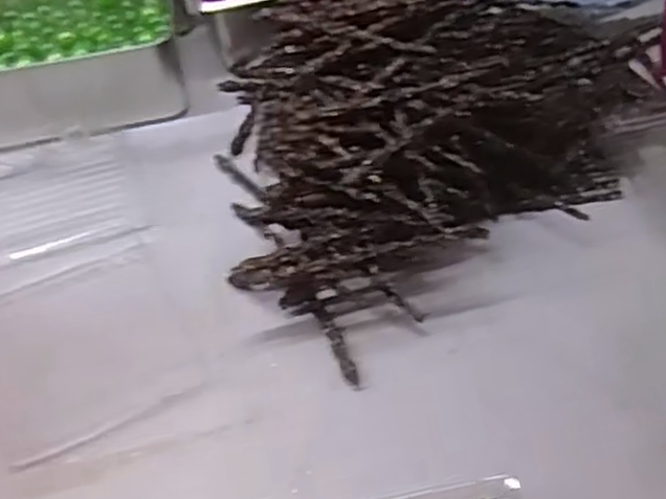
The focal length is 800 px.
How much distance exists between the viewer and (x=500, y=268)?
25.02 inches

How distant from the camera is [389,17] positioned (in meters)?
0.68

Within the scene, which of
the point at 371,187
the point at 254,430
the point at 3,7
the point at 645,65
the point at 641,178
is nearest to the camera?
the point at 254,430

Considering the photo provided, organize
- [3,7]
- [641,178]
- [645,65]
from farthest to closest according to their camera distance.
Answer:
[3,7], [645,65], [641,178]

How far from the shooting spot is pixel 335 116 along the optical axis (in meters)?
0.63

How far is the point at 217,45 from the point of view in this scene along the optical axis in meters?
0.91

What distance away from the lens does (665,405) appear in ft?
1.70

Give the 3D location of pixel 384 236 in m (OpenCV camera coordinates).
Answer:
(0.040, -0.010, 0.610)

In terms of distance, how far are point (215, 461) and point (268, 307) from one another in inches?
5.66

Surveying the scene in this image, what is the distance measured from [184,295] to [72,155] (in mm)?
245

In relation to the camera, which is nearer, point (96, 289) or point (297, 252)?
point (297, 252)

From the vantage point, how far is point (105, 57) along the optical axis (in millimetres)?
838

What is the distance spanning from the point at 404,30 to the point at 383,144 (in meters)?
0.13

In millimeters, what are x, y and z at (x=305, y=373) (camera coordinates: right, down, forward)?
(-19, 90, 580)

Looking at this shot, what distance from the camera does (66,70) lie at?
2.727 ft

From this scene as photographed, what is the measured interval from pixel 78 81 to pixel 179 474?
0.46 meters

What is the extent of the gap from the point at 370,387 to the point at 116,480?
177mm

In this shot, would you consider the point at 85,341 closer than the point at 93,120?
Yes

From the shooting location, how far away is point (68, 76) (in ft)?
2.73

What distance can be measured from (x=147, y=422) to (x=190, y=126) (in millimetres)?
352

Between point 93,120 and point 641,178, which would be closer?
point 641,178

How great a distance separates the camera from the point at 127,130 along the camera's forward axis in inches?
32.65

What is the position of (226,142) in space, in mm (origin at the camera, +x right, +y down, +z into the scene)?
(-101, -104, 800)
